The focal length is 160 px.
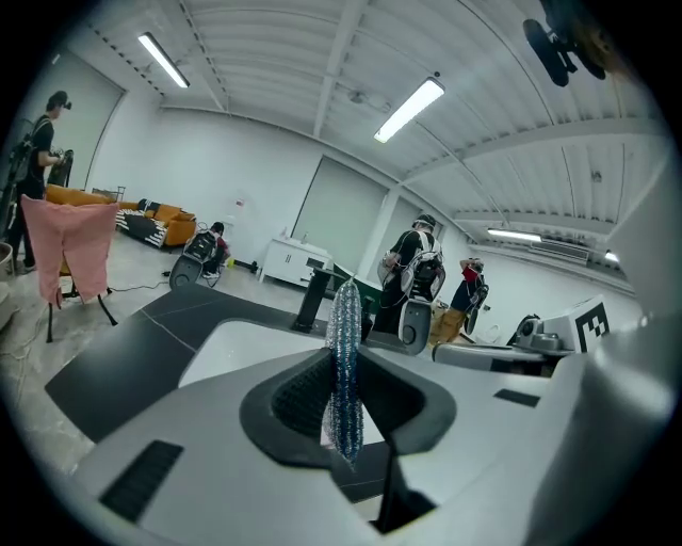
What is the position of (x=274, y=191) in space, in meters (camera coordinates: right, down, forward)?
(-1.218, -1.437, 2.607)

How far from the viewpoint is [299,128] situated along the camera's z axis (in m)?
2.235

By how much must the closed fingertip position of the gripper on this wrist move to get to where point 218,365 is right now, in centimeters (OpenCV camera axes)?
(-24.2, 12.6, 12.7)

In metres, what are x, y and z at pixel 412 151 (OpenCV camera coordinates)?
(1.138, -1.919, 2.122)

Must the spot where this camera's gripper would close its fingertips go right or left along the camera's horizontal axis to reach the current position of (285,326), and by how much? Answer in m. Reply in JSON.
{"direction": "left", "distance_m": 0.168}

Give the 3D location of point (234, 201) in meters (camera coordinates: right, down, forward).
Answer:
(-1.895, -1.243, 2.417)

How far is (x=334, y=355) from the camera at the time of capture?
0.102 meters

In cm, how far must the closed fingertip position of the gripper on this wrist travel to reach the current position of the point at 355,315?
2.2

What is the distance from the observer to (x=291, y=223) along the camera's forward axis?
285.1 cm

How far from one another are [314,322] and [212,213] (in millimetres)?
3125

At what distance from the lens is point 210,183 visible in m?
2.198

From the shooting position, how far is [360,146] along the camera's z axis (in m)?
2.512

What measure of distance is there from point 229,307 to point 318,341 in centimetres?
27.3

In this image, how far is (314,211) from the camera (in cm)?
296.0

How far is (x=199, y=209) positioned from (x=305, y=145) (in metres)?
2.271

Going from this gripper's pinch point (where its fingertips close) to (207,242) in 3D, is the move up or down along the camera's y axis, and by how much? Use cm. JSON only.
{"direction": "up", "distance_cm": 40.4}

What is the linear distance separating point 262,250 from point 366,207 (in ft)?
7.260

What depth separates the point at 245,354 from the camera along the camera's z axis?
309mm

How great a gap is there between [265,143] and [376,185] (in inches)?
91.74

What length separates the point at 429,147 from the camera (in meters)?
1.854

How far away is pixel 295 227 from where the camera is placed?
2929 millimetres

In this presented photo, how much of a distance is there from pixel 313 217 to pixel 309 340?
2.876 meters
